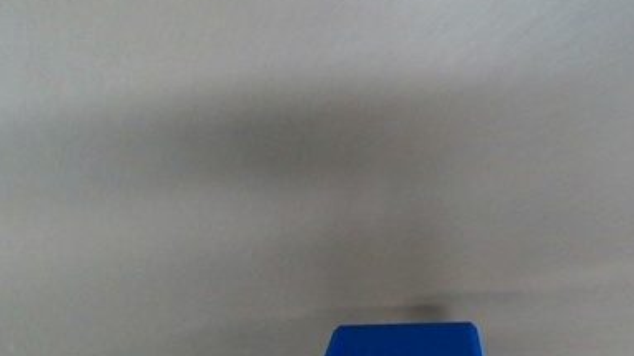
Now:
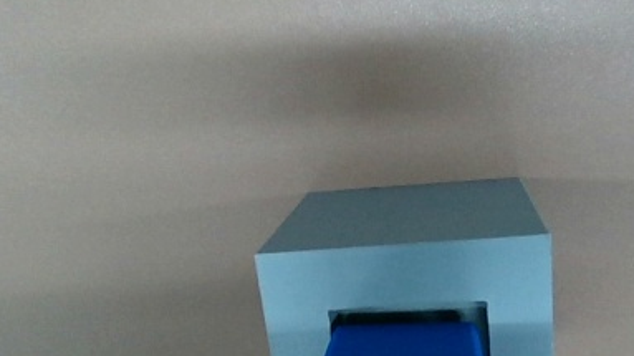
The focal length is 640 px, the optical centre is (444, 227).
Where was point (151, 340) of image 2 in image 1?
[594, 168]
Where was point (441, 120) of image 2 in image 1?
out of view
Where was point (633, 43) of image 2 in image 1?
out of view
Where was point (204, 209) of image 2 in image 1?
out of view
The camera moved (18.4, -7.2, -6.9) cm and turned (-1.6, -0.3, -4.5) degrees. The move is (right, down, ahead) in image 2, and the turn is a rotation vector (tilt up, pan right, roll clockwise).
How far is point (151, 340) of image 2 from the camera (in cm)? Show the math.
Same point in image 1: (594, 168)
Lens distortion: small
With the camera's turn undone = (594, 168) rotated by (1.6, 0.3, 4.5) degrees = (603, 162)
Parallax in x = 603 − 151 = 452 px
Pixels from centre = 603 − 444 = 159 px
Depth = (focal length × move right − pixels from centre × move ahead) ÷ parallax = (640 × 18.4 − 159 × (-6.9)) ÷ 452 = (11776 − (-1097.1)) ÷ 452 = 12873.1 ÷ 452 = 28.5 cm
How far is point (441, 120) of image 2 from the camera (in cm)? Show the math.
Same point in image 1: out of view, so can't triangulate
Estimated depth ≈ 25.5 cm
